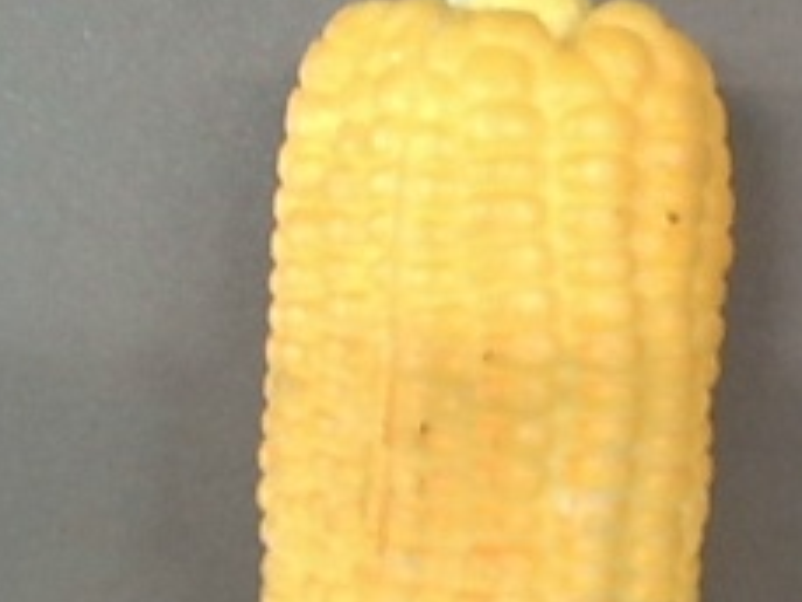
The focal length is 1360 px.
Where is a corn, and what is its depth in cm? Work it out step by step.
Pixel: (499, 278)
Edge pixels: (265, 539), (699, 567)
Apparent size = sqrt((699 - 265)^2 + (567 - 539)^2) = 435 px
Physical size ≈ 4.6 cm
Distance = focal length * physical size / apparent size = 1360 * 4.6 / 435 = 14.4 cm
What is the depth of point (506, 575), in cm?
13.3
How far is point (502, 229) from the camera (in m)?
0.132
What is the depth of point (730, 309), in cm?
17.6
